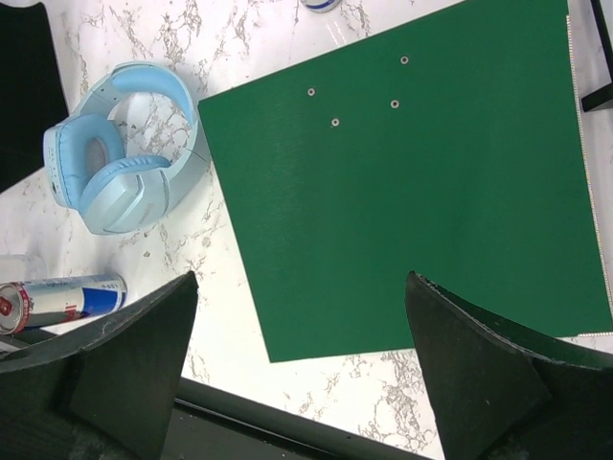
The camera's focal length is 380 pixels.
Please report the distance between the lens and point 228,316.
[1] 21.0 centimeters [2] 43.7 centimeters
2

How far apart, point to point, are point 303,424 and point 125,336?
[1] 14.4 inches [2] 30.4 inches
1

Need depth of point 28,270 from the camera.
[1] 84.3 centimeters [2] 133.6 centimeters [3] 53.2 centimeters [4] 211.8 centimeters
3

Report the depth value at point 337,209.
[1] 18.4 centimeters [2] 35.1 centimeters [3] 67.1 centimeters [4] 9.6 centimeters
2

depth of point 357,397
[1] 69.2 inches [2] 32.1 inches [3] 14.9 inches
3

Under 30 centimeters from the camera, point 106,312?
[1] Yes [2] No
2

